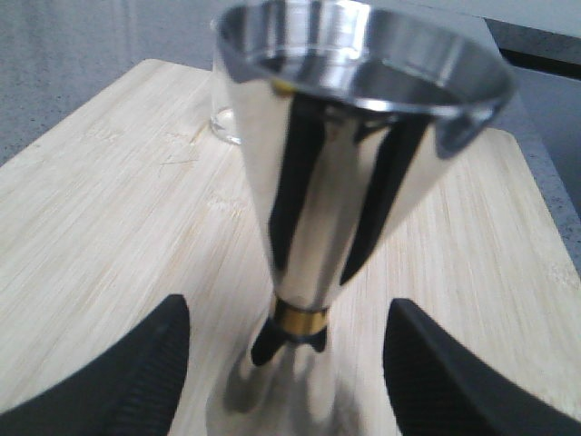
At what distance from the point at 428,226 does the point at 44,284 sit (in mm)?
172

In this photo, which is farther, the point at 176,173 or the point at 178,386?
the point at 176,173

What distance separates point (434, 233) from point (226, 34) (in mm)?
175

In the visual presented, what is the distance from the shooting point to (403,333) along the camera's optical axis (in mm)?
104

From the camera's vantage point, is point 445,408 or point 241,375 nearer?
point 445,408

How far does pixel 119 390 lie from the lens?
7.2 cm

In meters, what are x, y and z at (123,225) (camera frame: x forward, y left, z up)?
(0.196, 0.073, -0.011)

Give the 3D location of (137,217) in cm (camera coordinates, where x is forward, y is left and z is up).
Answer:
(20.1, 6.9, -0.8)

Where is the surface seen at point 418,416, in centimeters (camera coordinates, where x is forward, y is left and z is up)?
(9.0, -2.6, -4.3)

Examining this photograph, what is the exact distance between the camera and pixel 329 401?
0.14 meters

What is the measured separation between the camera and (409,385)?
9.7 cm

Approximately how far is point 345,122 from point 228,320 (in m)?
0.12

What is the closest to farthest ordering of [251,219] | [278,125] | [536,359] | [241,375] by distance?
1. [278,125]
2. [241,375]
3. [536,359]
4. [251,219]

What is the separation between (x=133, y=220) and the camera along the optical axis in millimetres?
200

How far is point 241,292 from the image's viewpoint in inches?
6.93

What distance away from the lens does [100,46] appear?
1.295 feet

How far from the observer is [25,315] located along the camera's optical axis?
15.5 centimetres

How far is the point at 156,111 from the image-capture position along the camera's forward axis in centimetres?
28.0

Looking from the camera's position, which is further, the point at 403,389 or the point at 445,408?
the point at 403,389

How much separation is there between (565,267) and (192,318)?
0.571 feet

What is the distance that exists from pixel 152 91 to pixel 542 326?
25.9 centimetres

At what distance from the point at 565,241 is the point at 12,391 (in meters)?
0.28

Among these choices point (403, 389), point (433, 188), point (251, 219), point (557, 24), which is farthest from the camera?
point (557, 24)
